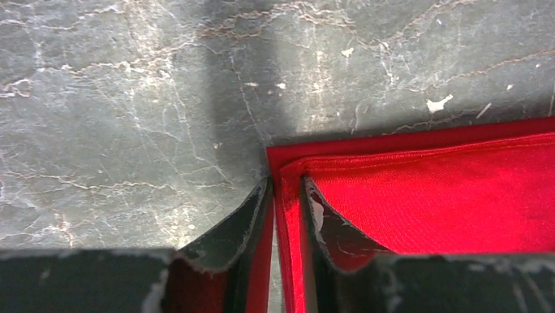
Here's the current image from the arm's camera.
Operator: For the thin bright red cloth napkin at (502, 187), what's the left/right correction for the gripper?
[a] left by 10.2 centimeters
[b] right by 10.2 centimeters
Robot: [b] right by 10.2 centimeters
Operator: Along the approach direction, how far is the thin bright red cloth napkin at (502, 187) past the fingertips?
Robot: 0.7 centimeters
